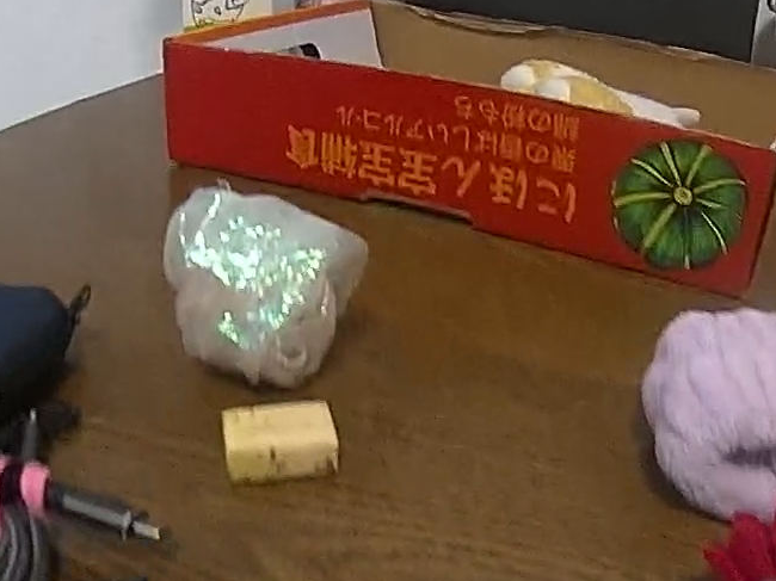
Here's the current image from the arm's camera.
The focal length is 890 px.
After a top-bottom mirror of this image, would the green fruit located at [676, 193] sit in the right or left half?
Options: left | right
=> right
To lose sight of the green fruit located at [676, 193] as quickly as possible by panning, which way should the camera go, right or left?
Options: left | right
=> left
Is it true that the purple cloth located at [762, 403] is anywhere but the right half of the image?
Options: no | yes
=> no
